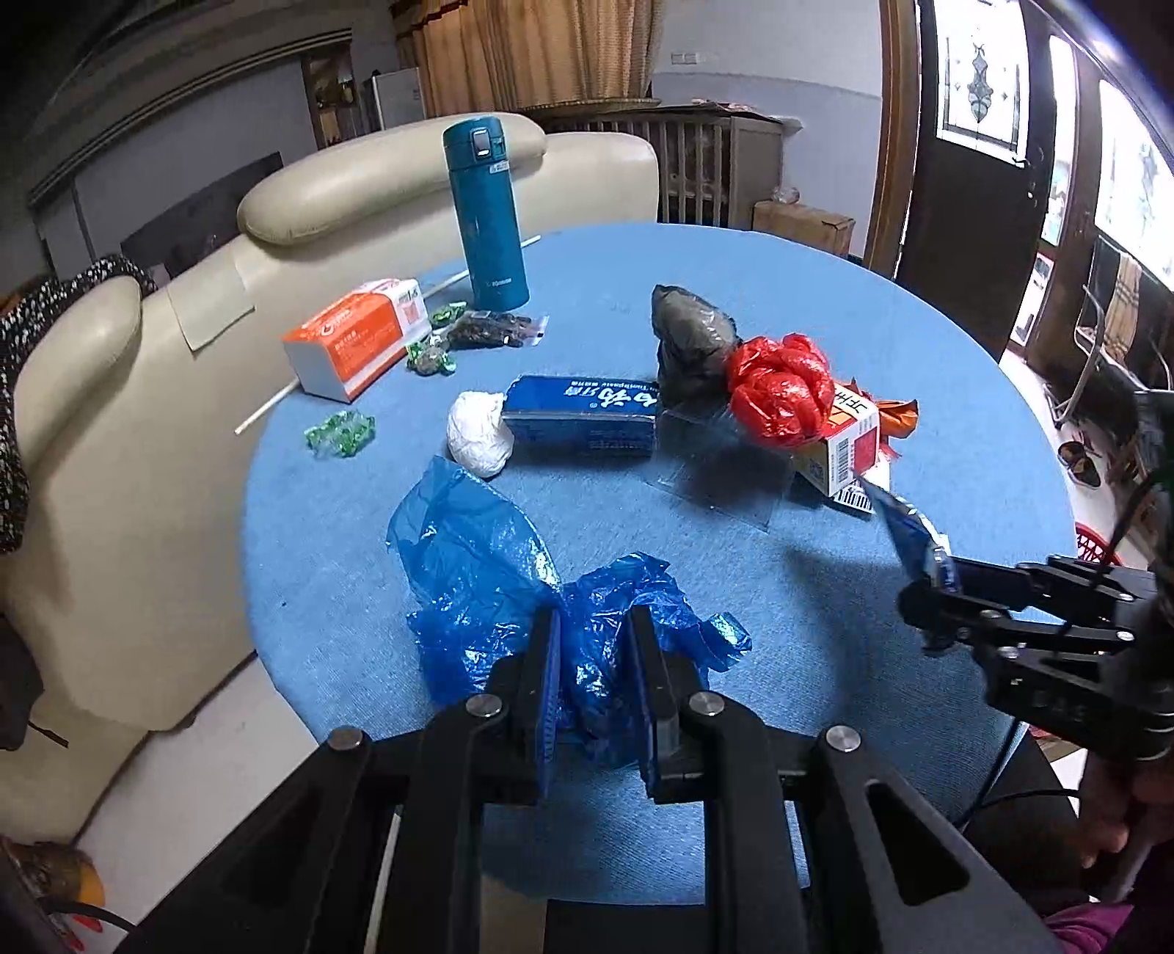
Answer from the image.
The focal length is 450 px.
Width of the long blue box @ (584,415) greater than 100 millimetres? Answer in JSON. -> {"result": false}
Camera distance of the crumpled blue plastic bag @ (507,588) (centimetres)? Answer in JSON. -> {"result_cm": 12.7}
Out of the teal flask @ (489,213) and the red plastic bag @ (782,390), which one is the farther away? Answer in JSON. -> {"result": "teal flask"}
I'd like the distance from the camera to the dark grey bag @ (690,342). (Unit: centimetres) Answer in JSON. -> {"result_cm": 22.5}
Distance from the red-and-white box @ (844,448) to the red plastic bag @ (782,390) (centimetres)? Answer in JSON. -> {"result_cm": 6.5}
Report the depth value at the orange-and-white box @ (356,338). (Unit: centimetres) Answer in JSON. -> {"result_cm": 35.9}
